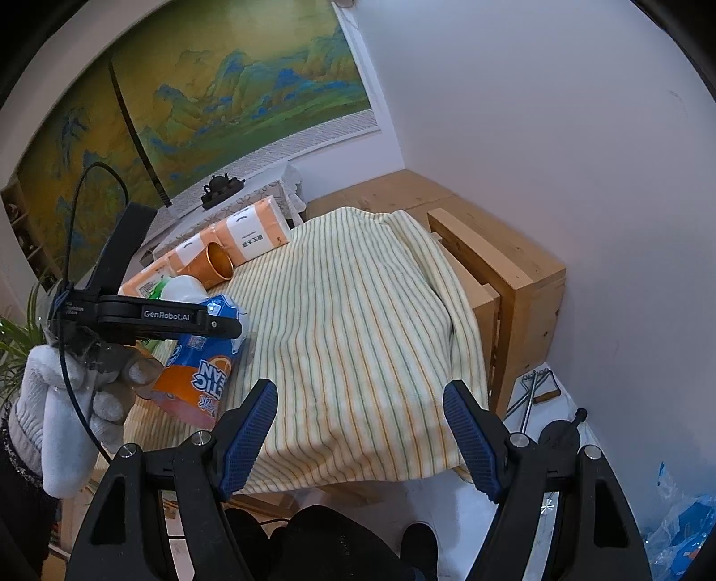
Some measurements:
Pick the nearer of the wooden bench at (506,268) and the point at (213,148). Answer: wooden bench at (506,268)
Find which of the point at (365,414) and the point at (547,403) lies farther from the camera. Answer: point at (547,403)
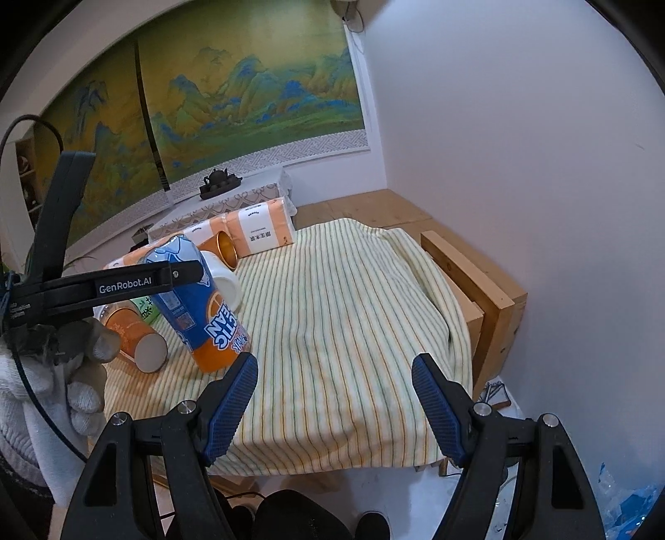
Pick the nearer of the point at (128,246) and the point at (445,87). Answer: point at (445,87)
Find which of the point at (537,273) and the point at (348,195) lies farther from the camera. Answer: point at (348,195)
